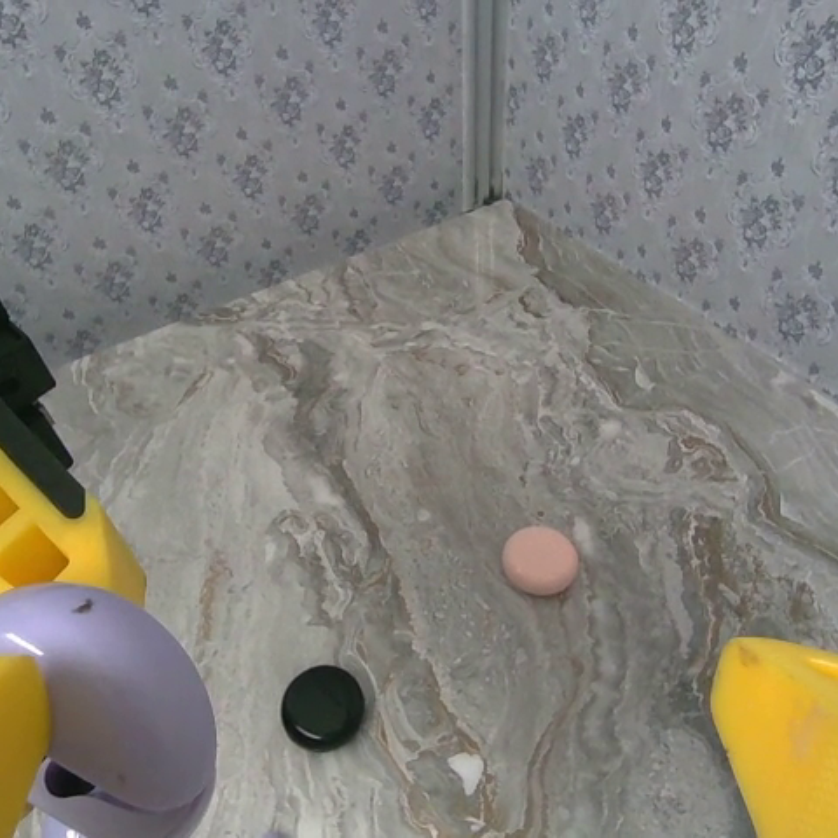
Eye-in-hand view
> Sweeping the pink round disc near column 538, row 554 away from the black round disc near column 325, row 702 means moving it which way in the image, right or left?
Right
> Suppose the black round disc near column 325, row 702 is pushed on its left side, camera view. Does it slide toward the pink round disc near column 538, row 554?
Yes
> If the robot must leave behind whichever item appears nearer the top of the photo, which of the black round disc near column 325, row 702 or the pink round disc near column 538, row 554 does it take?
The black round disc
